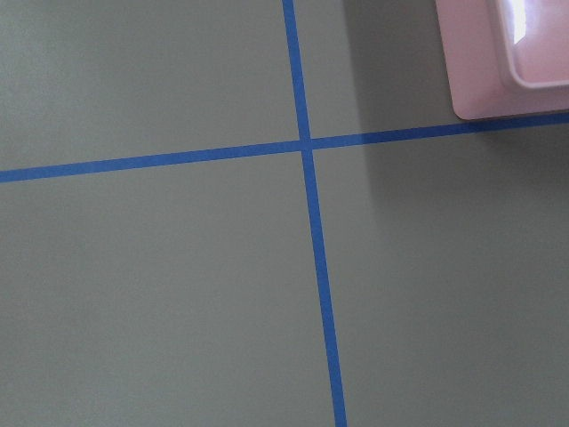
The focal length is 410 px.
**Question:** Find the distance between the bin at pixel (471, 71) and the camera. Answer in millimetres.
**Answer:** 329 millimetres.

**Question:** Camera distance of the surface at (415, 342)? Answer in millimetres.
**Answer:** 361 millimetres.

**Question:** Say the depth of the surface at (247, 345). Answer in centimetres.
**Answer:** 35.2 centimetres.

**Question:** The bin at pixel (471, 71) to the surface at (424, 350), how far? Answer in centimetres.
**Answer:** 23.6 centimetres.

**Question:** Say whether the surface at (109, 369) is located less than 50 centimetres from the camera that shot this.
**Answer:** Yes.

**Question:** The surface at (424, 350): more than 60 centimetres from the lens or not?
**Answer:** No.

